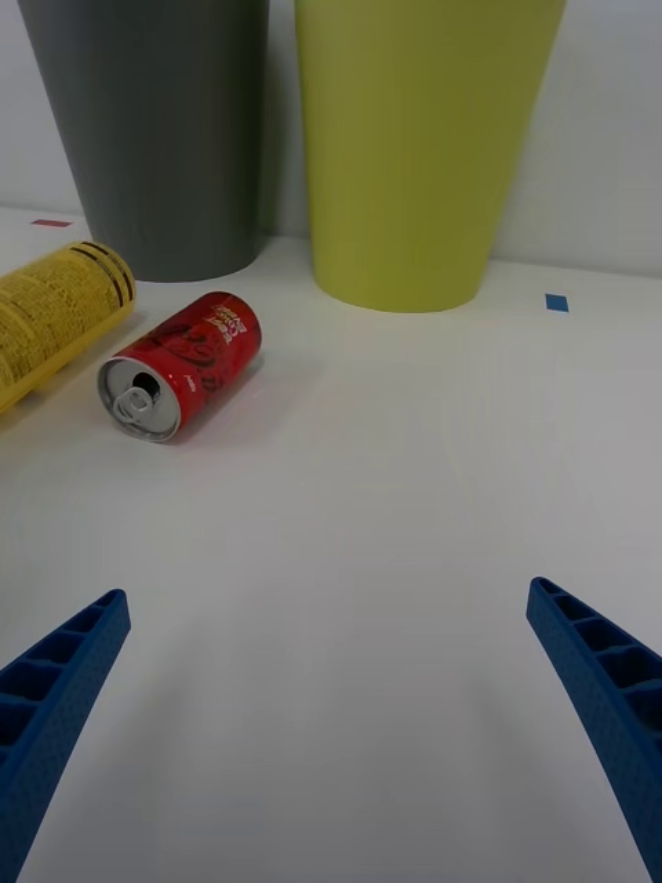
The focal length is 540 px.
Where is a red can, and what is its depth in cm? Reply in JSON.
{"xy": [181, 364], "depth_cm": 29.0}
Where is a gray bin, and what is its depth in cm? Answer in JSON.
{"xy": [152, 133], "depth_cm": 41.7}
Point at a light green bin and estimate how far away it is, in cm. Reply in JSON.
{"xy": [421, 144], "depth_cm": 37.2}
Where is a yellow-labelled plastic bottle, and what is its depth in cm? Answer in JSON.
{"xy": [53, 330], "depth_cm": 32.7}
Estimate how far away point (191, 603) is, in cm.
22.3
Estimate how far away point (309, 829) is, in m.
0.161
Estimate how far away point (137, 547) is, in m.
0.246
